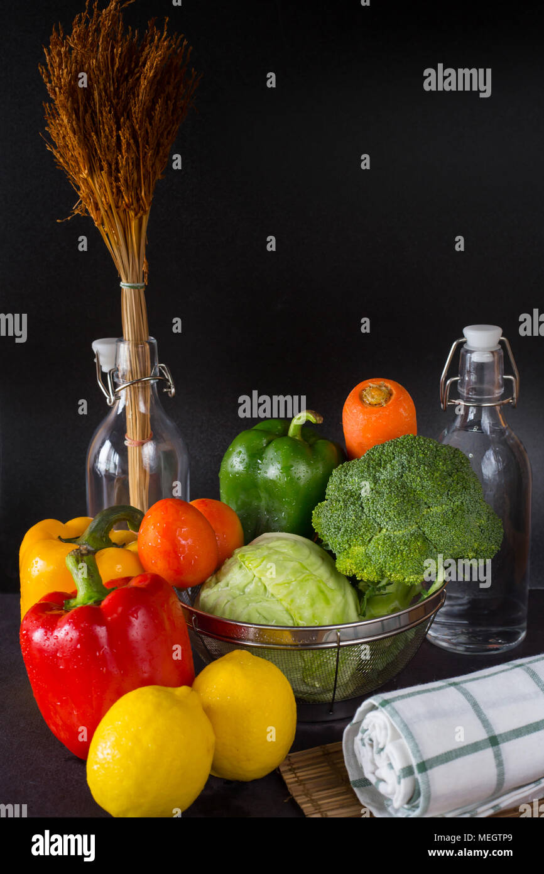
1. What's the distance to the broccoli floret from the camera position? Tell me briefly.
Looks like 86.3 centimeters.
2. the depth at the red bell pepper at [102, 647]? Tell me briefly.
78.3 centimeters or so.
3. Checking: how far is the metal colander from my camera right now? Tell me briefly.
About 83.3 centimeters from the camera.
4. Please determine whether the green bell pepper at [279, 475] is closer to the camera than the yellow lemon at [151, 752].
Nope.
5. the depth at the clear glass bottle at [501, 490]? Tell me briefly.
95.8 centimeters, roughly.
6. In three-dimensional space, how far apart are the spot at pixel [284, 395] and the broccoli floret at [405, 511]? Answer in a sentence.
The distance is about 25.1 centimeters.
